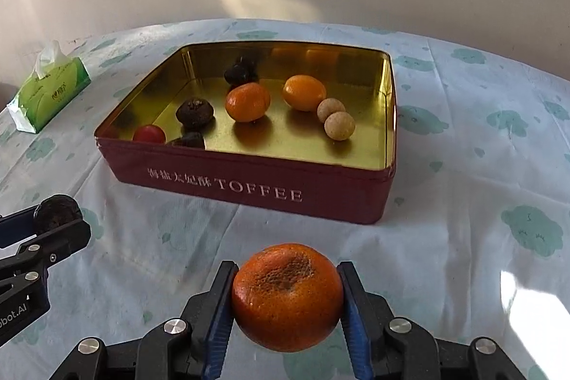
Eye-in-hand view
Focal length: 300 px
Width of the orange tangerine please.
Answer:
Just about 1.5 inches.
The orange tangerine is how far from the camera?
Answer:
It's 3.5 inches away.
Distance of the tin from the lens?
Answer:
Maybe 7.9 inches.
